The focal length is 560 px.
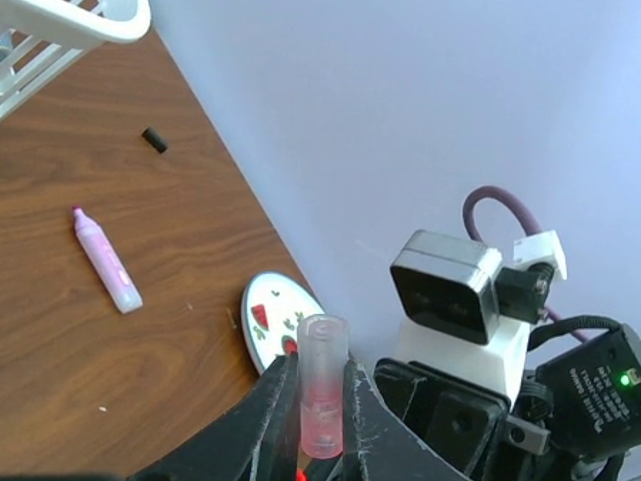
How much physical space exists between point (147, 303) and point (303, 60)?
0.487 meters

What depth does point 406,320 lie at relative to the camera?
9.88 inches

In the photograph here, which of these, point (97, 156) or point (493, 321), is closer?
point (493, 321)

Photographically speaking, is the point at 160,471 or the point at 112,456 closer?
the point at 160,471

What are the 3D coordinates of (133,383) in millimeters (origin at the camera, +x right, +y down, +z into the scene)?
(-149, 114, 444)

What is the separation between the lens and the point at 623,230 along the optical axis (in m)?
0.711

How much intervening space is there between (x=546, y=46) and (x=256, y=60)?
421 mm

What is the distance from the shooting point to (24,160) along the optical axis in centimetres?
48.3

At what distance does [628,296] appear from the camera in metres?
0.716

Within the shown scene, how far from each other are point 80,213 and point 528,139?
1.837 ft

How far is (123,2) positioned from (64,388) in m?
0.291

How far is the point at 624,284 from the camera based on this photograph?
716 millimetres

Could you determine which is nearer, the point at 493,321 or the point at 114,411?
the point at 493,321

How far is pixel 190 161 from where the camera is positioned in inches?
28.45

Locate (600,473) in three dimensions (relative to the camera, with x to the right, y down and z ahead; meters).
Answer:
(0.165, 0.137, 0.309)

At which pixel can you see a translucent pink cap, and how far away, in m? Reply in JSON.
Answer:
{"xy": [323, 388], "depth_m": 0.139}

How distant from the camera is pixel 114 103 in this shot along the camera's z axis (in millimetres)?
648

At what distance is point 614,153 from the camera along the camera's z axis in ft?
2.316
